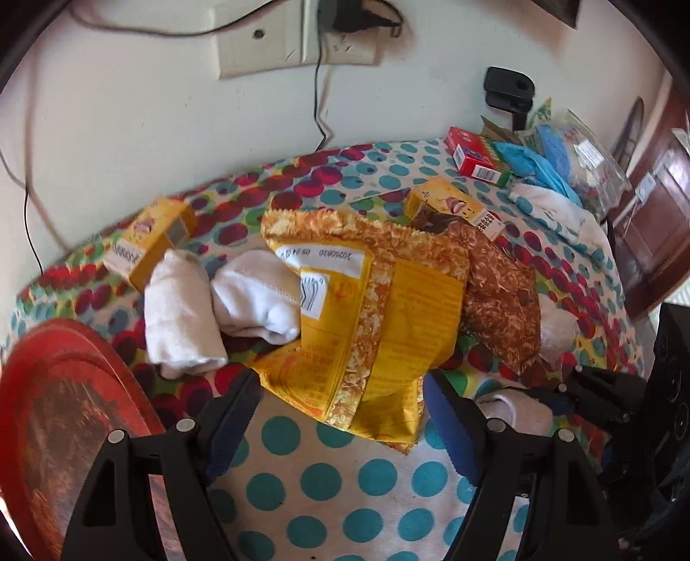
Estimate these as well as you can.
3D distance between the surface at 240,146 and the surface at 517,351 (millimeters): 318
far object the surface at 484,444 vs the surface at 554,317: surface at 554,317
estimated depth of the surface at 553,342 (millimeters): 149
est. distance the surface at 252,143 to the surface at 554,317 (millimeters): 339
